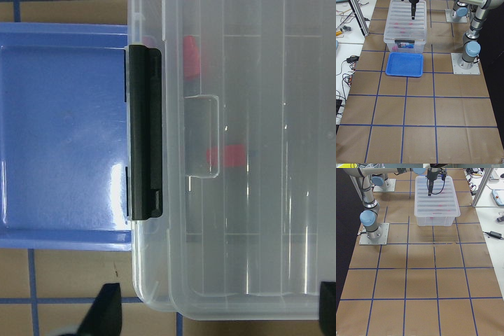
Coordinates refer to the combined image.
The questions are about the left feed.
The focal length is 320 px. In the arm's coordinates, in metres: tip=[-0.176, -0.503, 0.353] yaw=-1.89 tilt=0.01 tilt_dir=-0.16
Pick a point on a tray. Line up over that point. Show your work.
Tray: pixel (49, 134)
Spot straight below the gripper: (205, 185)
Gap right in the image ≈ -0.242 m
Gap up in the image ≈ 0.083 m
Image right, in the arm's axes = (cos(yaw), sin(yaw)) = (cos(-1.89), sin(-1.89)) = (-0.314, -0.949)
Image up, in the arm's axes = (-sin(yaw), cos(yaw)) = (0.949, -0.314)
Move = gap right × image right + gap up × image up = -0.242 × (-0.314, -0.949) + 0.083 × (0.949, -0.314) = (0.155, 0.204) m
Goal = tip + move = (-0.176, -0.503) + (0.155, 0.204) = (-0.021, -0.299) m
Length of the move = √(0.155² + 0.204²) = 0.256 m
Lined up before moving (within 0.02 m)? 0.256 ≥ 0.02, so no
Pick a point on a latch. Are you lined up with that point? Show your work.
Latch: pixel (144, 134)
Spot straight below the gripper: (205, 185)
Gap right in the image ≈ -0.066 m
Gap up in the image ≈ 0.078 m
Image right, in the arm's axes = (cos(yaw), sin(yaw)) = (cos(-1.89), sin(-1.89)) = (-0.314, -0.949)
Image up, in the arm's axes = (-sin(yaw), cos(yaw)) = (0.949, -0.314)
Move = gap right × image right + gap up × image up = -0.066 × (-0.314, -0.949) + 0.078 × (0.949, -0.314) = (0.095, 0.038) m
Goal = tip + move = (-0.176, -0.503) + (0.095, 0.038) = (-0.081, -0.465) m
Length of the move = √(0.095² + 0.038²) = 0.102 m
Lined up (within 0.02 m)? 0.102 ≥ 0.02, so no
